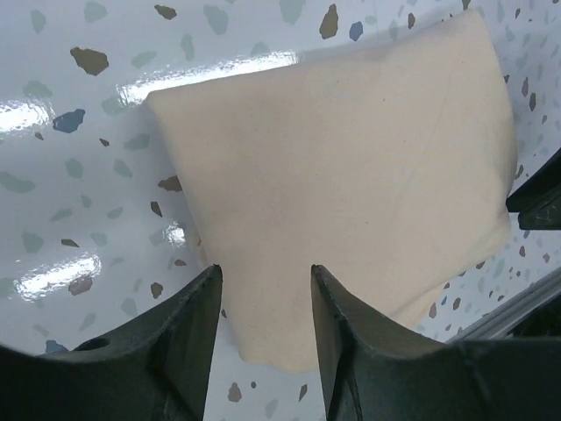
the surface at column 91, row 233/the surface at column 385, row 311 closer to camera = surface at column 91, row 233
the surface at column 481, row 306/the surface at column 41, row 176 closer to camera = surface at column 41, row 176
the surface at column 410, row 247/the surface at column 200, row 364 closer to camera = surface at column 200, row 364
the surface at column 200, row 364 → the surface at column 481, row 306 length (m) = 0.44
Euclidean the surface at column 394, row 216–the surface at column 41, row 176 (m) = 0.23
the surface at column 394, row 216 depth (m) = 0.25
